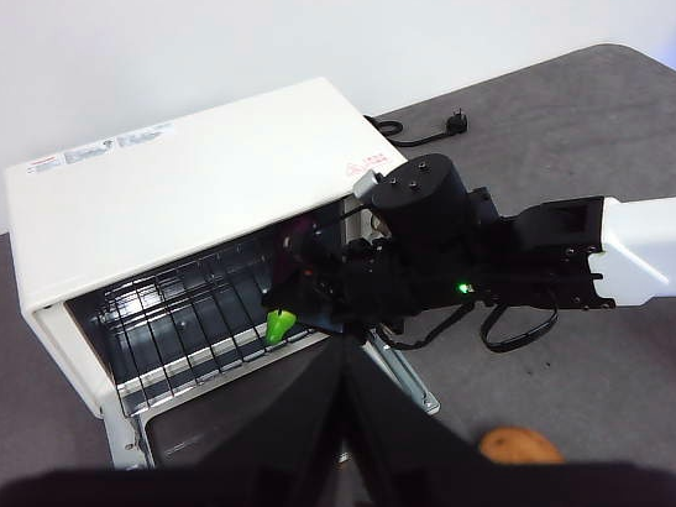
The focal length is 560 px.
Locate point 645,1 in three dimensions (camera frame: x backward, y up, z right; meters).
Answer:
(-1.094, 0.495, 0.604)

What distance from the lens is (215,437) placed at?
0.579m

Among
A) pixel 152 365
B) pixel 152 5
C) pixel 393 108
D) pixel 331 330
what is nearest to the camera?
pixel 331 330

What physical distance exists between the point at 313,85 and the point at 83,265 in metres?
0.327

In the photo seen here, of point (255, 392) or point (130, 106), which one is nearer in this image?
point (255, 392)

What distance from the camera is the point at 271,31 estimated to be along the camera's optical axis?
0.799 m

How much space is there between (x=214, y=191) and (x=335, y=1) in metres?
0.435

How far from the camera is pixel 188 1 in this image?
723mm

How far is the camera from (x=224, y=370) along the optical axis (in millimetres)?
582

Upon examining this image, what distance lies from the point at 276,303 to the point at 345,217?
0.104 m

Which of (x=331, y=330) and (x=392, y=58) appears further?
(x=392, y=58)

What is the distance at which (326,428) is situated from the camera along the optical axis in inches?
3.83

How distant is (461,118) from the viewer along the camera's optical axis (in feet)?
3.043

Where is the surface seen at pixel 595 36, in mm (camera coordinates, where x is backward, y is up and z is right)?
(-1096, 426, 504)

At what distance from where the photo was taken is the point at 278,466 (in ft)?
0.251

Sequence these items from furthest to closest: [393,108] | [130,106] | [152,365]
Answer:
[393,108]
[130,106]
[152,365]

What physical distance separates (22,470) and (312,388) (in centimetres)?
58.7

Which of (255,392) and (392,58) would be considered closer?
(255,392)

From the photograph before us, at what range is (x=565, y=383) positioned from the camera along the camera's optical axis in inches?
23.51

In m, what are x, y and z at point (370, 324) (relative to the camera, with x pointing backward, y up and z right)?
(-0.470, -0.060, 0.027)

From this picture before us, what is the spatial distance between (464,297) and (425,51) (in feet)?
2.162

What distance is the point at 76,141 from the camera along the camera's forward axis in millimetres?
780

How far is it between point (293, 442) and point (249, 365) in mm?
555
